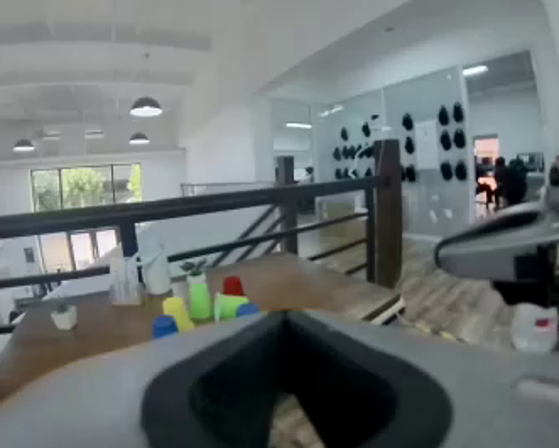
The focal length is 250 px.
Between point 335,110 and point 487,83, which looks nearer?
point 487,83

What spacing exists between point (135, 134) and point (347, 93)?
4.710 meters

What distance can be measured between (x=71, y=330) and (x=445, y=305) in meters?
2.305

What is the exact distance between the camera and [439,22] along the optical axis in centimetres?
232.0

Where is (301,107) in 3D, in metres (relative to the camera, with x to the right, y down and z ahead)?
(0.394, -2.056, 4.183)

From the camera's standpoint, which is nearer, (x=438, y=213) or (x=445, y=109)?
(x=445, y=109)

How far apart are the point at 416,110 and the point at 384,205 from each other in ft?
7.641

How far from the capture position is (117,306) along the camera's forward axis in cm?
69.2

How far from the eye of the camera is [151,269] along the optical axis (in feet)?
2.501

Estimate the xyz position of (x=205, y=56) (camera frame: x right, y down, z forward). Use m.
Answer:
(-1.395, -3.062, 3.984)

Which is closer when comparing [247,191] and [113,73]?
[247,191]

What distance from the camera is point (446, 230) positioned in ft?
10.565

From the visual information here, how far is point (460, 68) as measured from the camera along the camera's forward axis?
8.093 ft

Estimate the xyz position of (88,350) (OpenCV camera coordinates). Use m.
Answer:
(-0.428, 0.302, 0.483)

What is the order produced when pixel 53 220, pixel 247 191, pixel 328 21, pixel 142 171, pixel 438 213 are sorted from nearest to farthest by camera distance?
pixel 53 220, pixel 247 191, pixel 328 21, pixel 438 213, pixel 142 171

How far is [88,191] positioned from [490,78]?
7.839m

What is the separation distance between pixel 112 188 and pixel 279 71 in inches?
189.29

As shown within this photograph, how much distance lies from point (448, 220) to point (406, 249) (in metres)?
0.733

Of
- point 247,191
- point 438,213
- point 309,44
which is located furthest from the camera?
point 438,213

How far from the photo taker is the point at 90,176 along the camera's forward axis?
4.889m

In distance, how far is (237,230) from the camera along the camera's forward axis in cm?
270.7

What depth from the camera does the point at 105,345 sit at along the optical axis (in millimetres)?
511

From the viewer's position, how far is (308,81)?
3967 mm
